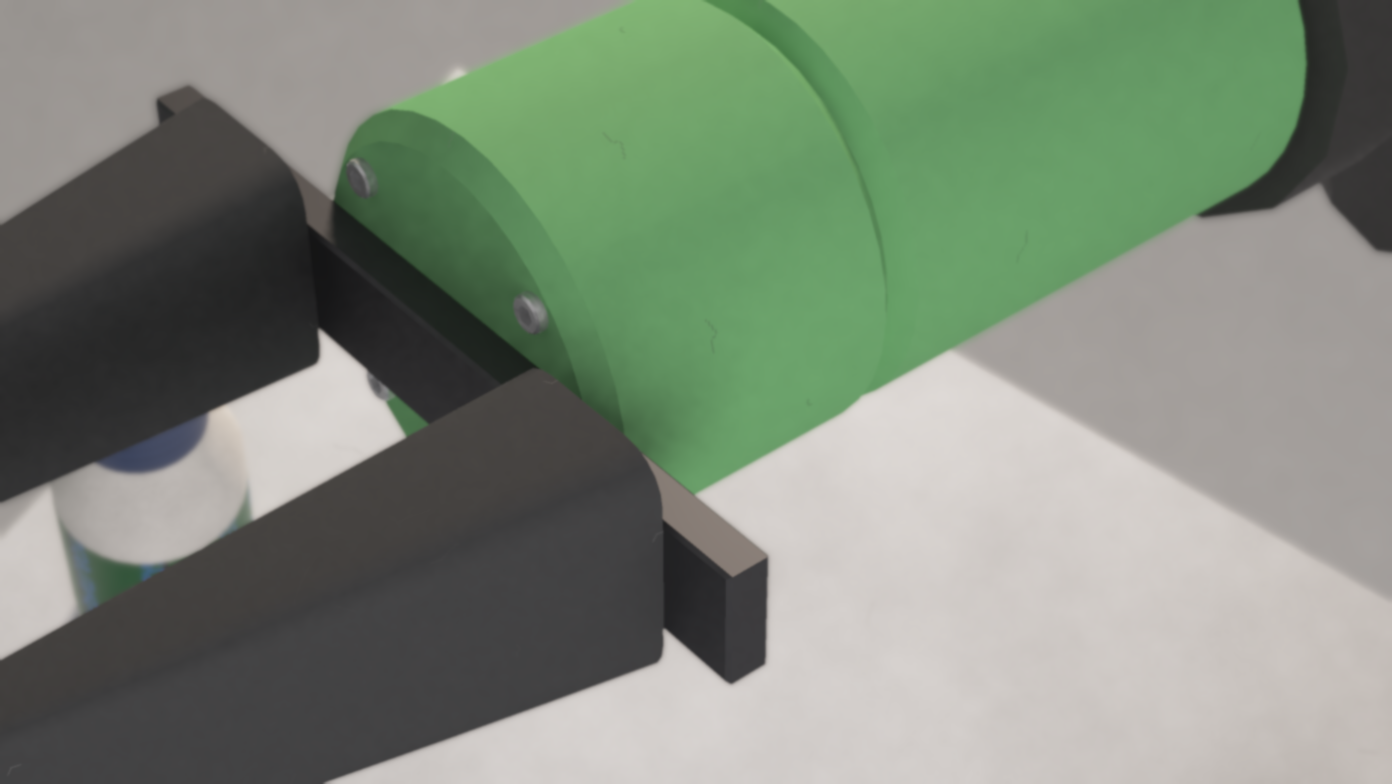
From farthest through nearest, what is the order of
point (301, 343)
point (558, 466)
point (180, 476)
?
1. point (180, 476)
2. point (301, 343)
3. point (558, 466)

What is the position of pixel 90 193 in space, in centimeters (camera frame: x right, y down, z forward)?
(-7.3, -2.4, 33.8)

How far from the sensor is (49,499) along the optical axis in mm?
690

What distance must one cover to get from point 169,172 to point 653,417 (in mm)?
68

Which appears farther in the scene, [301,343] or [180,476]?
[180,476]

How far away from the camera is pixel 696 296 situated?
0.32 metres

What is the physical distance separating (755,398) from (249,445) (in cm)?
38.8

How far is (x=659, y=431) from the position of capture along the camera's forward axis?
32.5 centimetres

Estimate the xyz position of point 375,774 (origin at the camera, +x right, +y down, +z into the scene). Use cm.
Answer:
(-7.5, 8.9, 65.5)

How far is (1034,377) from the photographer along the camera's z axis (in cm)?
185.9

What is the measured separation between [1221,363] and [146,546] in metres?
1.35

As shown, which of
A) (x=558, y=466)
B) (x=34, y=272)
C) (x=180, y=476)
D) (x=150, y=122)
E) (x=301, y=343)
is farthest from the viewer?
(x=150, y=122)

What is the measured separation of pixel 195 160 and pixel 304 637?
8.0cm

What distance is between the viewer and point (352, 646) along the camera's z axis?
29.0cm

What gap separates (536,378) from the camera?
0.31 metres

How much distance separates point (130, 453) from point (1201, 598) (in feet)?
0.89

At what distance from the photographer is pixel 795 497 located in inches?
27.78

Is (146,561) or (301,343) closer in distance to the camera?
(301,343)

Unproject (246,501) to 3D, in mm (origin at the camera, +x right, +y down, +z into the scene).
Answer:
(-101, 25, 630)

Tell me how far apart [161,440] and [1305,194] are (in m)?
1.48

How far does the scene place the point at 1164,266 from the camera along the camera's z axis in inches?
75.55

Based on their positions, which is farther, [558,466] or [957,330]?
[957,330]

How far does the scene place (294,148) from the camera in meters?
1.92
